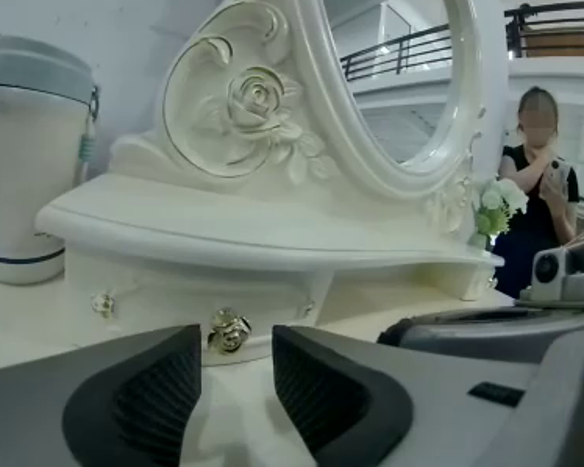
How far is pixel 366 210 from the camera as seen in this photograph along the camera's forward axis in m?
0.352

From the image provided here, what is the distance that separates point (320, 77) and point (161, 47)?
17.9 cm

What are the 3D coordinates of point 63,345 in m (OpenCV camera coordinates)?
(-0.131, 0.074, 0.094)

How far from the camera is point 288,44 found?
20.1cm

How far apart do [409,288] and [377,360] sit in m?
0.376

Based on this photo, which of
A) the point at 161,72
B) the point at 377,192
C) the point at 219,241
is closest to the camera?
the point at 219,241

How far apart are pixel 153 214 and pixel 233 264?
0.153ft

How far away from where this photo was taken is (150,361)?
6.4 cm

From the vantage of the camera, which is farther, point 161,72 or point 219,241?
point 161,72

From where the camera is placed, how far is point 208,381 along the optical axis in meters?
0.127

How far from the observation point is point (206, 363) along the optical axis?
0.440ft

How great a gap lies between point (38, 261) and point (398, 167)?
42.9cm

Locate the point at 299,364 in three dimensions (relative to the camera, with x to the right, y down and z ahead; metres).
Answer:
(0.004, 0.051, 0.089)

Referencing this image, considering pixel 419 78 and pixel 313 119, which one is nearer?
pixel 313 119

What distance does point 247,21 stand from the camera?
0.172m

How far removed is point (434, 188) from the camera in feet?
1.356

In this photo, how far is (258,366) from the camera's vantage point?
0.503 ft

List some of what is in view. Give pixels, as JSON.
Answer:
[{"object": "metal rose knob", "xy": [227, 333]}]
